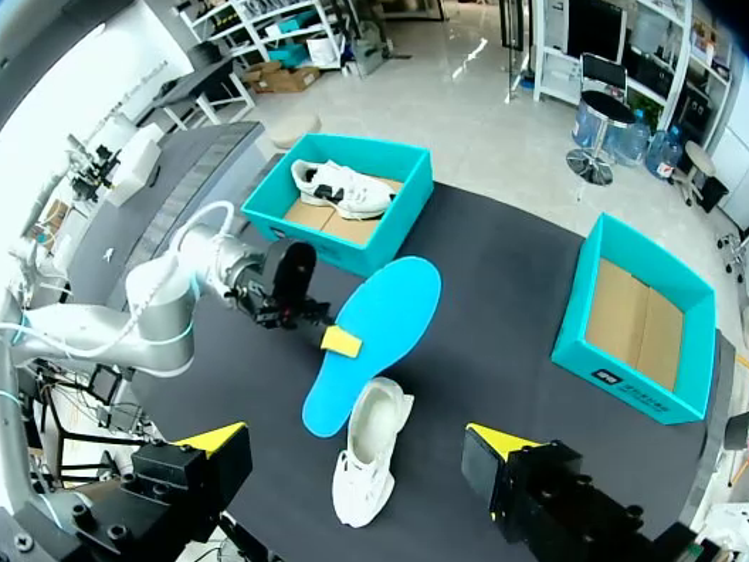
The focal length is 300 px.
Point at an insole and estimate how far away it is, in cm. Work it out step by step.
Pixel: (387, 312)
Opposite edges: (338, 318), (390, 365)
Span in pixels = √((390 − 338)² + (365 − 318)²) = 70 px
Physical span ≈ 8.0 cm
Distance from the camera = focal length × physical span ÷ span in pixels = 300 × 8.0 ÷ 70 = 34.3 cm
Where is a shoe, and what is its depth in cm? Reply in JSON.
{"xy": [362, 478], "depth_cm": 42.6}
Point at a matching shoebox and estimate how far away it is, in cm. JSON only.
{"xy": [359, 247], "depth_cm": 53.0}
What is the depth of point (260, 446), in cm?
60.1
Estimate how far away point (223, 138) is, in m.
1.156
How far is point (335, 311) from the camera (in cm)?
65.9
